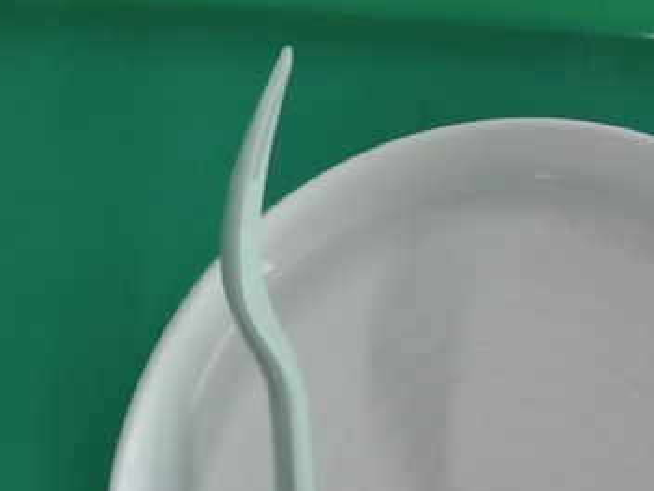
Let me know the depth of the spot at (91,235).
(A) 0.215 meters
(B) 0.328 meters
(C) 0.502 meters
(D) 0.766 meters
A
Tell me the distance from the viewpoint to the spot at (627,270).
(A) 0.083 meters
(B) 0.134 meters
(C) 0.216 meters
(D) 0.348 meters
C
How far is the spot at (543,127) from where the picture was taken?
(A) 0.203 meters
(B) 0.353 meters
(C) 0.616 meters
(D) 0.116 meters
A
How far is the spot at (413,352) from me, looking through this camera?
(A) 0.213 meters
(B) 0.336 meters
A
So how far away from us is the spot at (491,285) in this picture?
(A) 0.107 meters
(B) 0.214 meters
B
